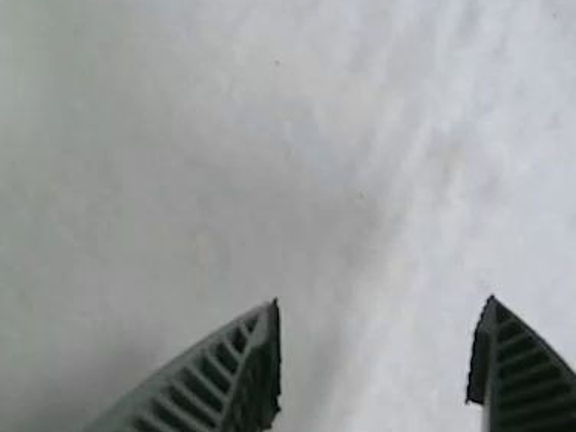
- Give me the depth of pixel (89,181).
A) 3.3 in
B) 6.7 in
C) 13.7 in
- B)
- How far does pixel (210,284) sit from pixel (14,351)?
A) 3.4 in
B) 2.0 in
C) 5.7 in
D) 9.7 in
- B)
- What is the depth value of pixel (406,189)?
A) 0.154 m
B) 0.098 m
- A)
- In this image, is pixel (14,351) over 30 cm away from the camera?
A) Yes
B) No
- B)
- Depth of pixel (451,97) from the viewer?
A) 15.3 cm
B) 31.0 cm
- A)
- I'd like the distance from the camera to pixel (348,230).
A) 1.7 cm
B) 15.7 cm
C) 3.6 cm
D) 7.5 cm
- B)
